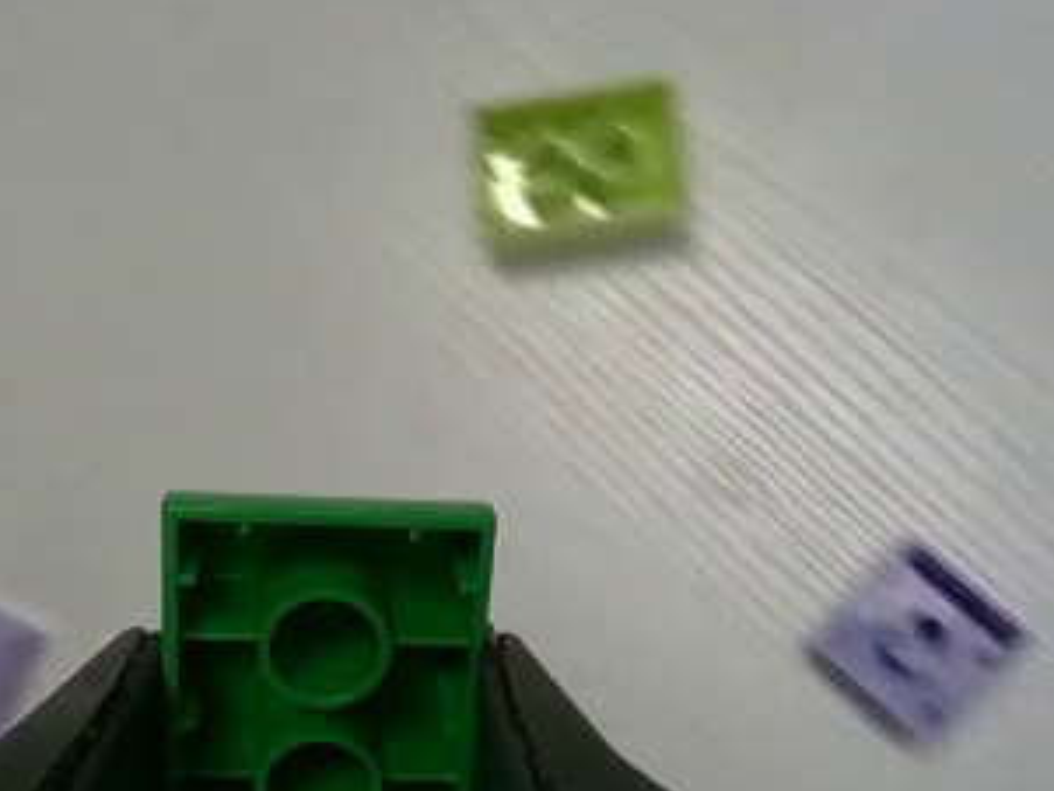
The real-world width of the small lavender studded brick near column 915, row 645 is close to 3cm.
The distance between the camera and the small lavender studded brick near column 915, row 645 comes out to 30cm.
